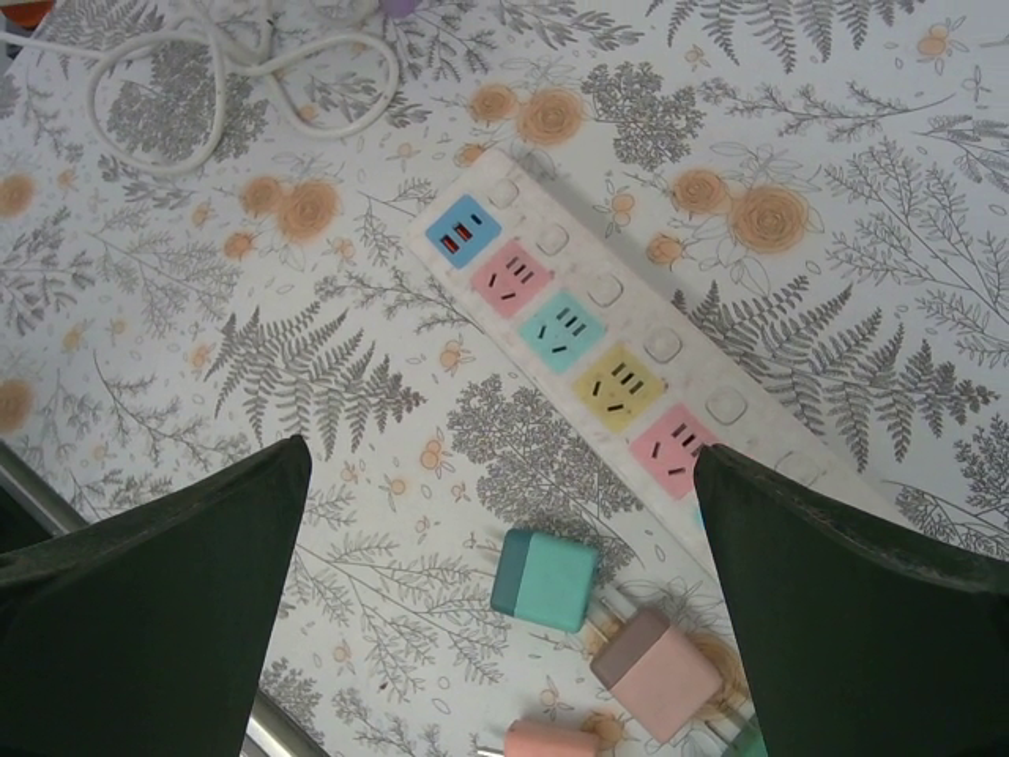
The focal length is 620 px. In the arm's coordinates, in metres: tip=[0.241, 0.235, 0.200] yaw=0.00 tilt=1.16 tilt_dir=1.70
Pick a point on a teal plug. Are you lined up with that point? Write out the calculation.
Teal plug: at (544, 576)
Where the gripper would land if lowered straight down: (604, 506)
Offset right in the picture: about -0.026 m
Offset up in the picture: about -0.034 m
Picture right, in the arm's axes = (cos(yaw), sin(yaw)) = (cos(0.00), sin(0.00)) = (1.000, 0.000)
Picture up, in the arm's axes = (-sin(yaw), cos(yaw)) = (0.000, 1.000)
Move = offset right * picture right + offset up * picture up = -0.026 * (1.000, 0.000) + (-0.034) * (0.000, 1.000) = (-0.026, -0.034) m
Target = tip + move = (0.241, 0.235) + (-0.026, -0.034) = (0.215, 0.201) m
Length of the move = sqrt((-0.026)^2 + (-0.034)^2) = 0.043 m
Lined up (within 0.02 m)? 0.043 >= 0.02, so no
